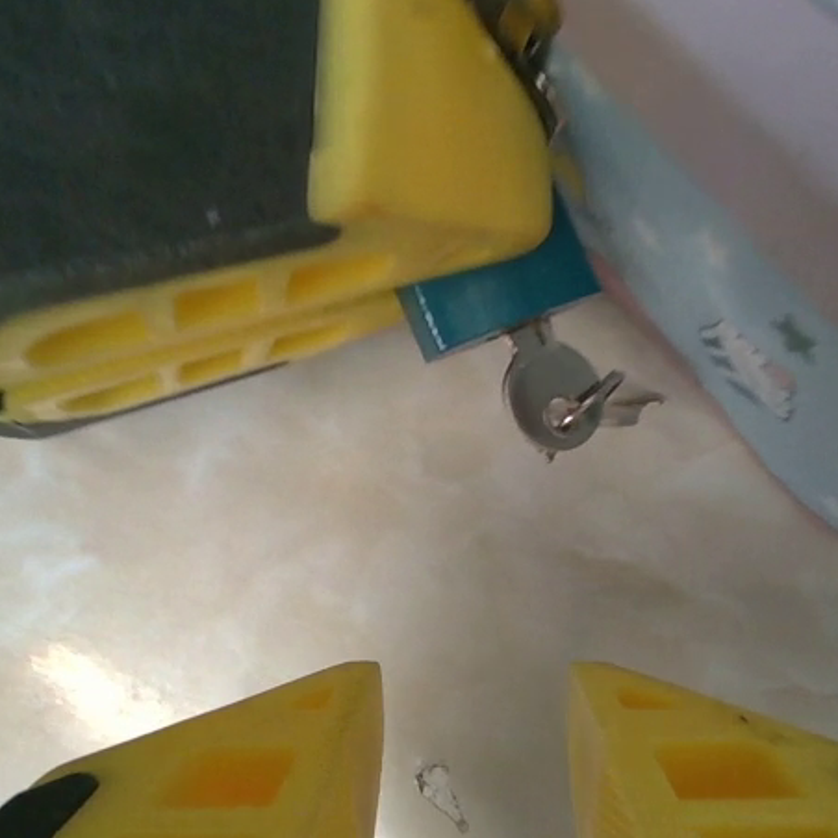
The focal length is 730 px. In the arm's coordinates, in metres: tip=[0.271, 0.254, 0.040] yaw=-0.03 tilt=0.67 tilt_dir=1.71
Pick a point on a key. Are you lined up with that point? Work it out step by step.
Key: pixel (549, 393)
Going straight down, the gripper lands at: (498, 669)
Error right in the picture ≈ 0.010 m
Error up in the picture ≈ 0.038 m
Picture right, in the arm's axes = (cos(yaw), sin(yaw)) = (cos(-0.03), sin(-0.03)) = (1.000, -0.030)
Picture up, in the arm's axes = (-sin(yaw), cos(yaw)) = (0.030, 1.000)
Move = error right · picture right + error up · picture up = 0.010 · (1.000, -0.030) + 0.038 · (0.030, 1.000) = (0.011, 0.038) m
Goal = tip + move = (0.271, 0.254) + (0.011, 0.038) = (0.282, 0.292) m
Length of the move = √(0.011² + 0.038²) = 0.040 m
Lined up (within 0.02 m)? 0.040 ≥ 0.02, so no
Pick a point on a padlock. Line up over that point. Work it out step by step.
Padlock: pixel (490, 310)
Going straight down, the gripper lands at: (498, 669)
Error right in the picture ≈ 0.004 m
Error up in the picture ≈ 0.046 m
Picture right, in the arm's axes = (cos(yaw), sin(yaw)) = (cos(-0.03), sin(-0.03)) = (1.000, -0.030)
Picture up, in the arm's axes = (-sin(yaw), cos(yaw)) = (0.030, 1.000)
Move = error right · picture right + error up · picture up = 0.004 · (1.000, -0.030) + 0.046 · (0.030, 1.000) = (0.005, 0.046) m
Goal = tip + move = (0.271, 0.254) + (0.005, 0.046) = (0.276, 0.300) m
Length of the move = √(0.005² + 0.046²) = 0.046 m
Already lined up (within 0.02 m)? 0.046 ≥ 0.02, so no
